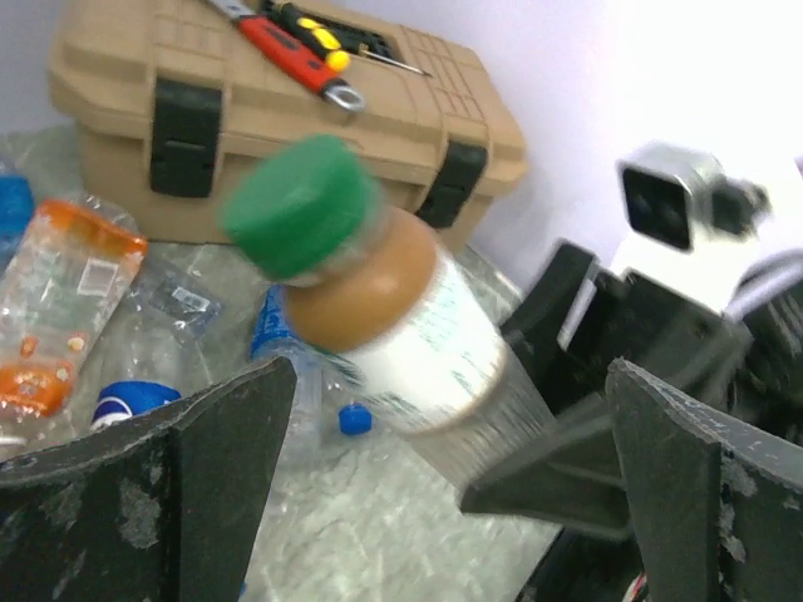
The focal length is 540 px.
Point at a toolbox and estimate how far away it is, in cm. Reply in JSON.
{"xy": [185, 107], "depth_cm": 43.0}
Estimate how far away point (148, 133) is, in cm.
43.7
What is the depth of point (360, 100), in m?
0.48
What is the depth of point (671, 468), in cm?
10.0
